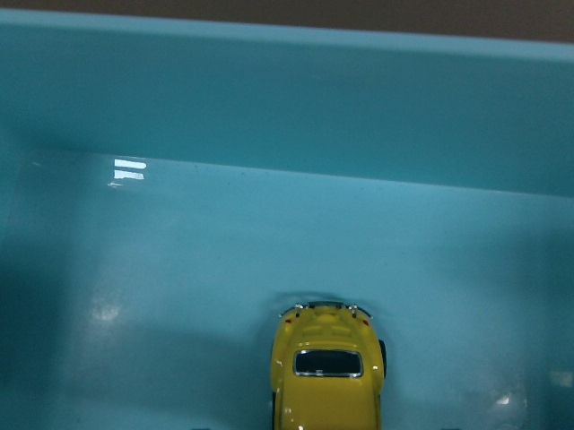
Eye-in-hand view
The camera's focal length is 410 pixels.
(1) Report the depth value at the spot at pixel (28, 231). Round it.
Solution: about 21 centimetres
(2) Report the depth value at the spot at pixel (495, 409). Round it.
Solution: about 18 centimetres
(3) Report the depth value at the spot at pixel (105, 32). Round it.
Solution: about 12 centimetres
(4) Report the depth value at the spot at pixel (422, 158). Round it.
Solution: about 18 centimetres
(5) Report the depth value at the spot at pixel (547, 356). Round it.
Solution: about 18 centimetres
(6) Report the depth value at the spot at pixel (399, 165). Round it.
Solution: about 19 centimetres
